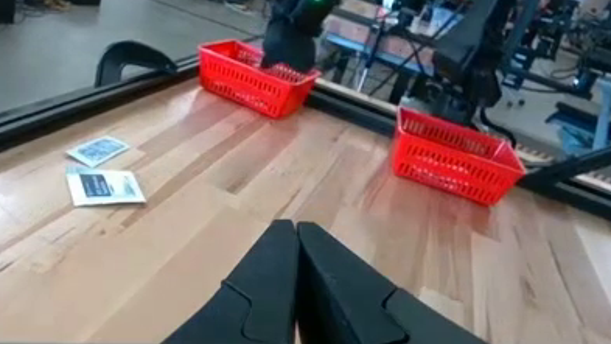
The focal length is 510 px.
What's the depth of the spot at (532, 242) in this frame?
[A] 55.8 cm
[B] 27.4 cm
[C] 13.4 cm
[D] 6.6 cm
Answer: A
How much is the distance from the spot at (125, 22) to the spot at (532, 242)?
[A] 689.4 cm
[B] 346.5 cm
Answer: B
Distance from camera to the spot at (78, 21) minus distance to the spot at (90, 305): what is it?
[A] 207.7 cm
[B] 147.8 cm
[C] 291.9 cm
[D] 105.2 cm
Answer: C
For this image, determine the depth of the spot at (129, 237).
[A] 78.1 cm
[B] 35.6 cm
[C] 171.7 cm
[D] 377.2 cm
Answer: B
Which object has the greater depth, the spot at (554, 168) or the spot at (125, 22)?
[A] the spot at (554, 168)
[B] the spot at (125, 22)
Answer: B
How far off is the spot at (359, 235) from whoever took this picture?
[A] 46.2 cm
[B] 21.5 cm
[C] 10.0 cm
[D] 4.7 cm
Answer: A
